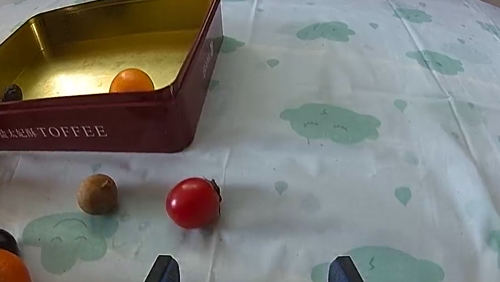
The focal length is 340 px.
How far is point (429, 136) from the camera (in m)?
0.228
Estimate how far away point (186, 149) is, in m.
0.225
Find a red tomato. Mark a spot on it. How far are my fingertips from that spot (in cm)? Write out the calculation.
Where the fingertips would meet: at (256, 270), depth ≈ 12.9 cm
Red tomato: at (193, 202), depth ≈ 17.3 cm
Forward = object depth - fingertip depth = 17.3 - 12.9 = 4.4 cm
Right of the fingertips ≈ -3.2 cm
Down from the fingertips ≈ -2.4 cm
Distance = √(forward² + right² + down²) = √(4.4² + (-3.2)² + (-2.4)²) = 5.9 cm
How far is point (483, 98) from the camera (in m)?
0.261
